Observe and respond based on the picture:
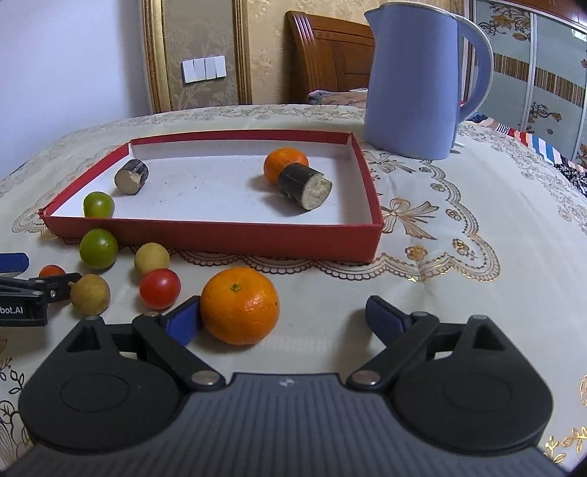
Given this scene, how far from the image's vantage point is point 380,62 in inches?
12.51

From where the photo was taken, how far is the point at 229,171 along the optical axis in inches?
11.85

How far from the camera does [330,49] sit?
107.8 cm

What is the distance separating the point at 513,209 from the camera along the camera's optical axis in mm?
240

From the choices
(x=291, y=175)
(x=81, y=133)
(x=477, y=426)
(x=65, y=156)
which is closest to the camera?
(x=477, y=426)

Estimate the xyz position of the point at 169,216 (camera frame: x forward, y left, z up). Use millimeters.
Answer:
(237, 107, 15)

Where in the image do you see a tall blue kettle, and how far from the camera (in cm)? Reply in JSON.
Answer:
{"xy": [414, 80], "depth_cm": 29.4}

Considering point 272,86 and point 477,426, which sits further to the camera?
point 272,86

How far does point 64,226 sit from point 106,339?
20.1 cm

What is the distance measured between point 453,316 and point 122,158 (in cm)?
41.3

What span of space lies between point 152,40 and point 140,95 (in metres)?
0.230

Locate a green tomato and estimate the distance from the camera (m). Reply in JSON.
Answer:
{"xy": [98, 205], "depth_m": 0.214}

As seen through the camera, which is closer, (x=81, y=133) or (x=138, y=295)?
(x=138, y=295)

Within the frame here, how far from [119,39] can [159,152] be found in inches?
31.28

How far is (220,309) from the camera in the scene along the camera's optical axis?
0.114 metres

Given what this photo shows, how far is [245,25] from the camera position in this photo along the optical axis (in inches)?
33.09

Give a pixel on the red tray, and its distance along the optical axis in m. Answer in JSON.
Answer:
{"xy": [219, 239], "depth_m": 0.182}

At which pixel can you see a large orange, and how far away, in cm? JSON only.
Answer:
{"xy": [239, 305], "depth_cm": 11.4}

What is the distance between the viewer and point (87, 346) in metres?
0.069

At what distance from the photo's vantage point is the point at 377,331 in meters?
0.119

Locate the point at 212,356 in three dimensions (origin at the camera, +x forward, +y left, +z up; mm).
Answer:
(132, 39, -66)
